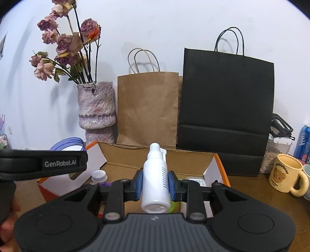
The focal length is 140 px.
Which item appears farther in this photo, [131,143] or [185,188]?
[131,143]

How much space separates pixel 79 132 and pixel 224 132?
0.585 meters

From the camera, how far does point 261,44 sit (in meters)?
0.299

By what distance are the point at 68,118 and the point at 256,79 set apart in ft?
2.436

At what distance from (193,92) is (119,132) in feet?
0.914

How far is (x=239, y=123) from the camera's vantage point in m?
0.316

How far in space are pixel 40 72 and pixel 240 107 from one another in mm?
574

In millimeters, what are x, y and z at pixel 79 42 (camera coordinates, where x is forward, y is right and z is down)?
(280, -203, -262)

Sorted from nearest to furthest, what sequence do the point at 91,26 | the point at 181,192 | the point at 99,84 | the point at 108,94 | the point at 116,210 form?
the point at 116,210
the point at 181,192
the point at 91,26
the point at 99,84
the point at 108,94

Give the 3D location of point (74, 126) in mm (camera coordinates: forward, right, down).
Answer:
(595, -379, -65)

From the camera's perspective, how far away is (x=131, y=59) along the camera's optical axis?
1.424 feet

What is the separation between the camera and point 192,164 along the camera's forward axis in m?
0.350

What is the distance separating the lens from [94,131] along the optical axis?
43.6 centimetres

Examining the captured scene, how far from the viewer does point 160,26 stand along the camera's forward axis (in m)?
0.370

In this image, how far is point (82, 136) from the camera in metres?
0.599

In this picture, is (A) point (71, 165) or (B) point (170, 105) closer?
(A) point (71, 165)

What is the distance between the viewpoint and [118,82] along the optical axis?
442 mm
